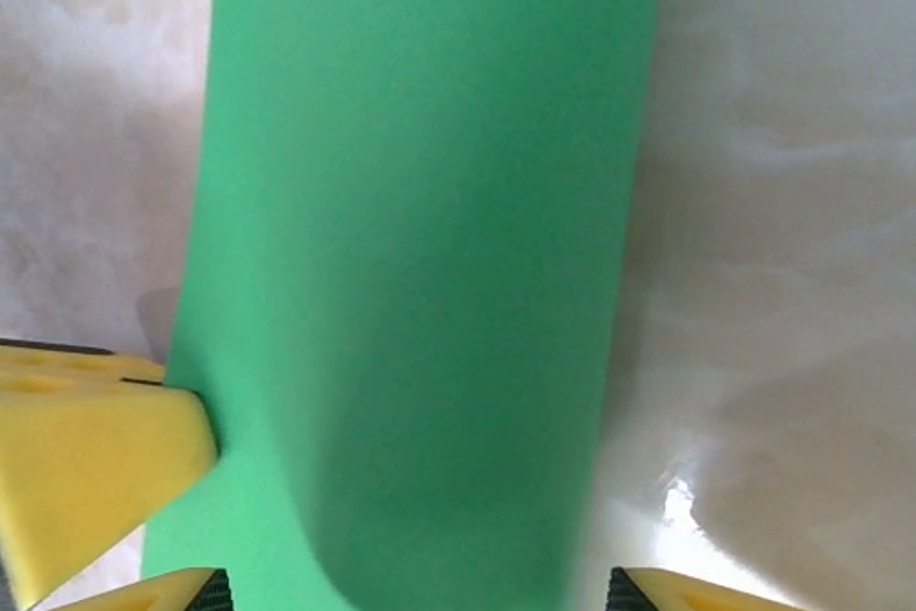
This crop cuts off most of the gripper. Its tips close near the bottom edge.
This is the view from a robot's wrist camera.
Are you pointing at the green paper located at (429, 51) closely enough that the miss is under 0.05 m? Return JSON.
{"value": false}
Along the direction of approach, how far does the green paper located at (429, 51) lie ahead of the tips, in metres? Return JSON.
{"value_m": 0.038}
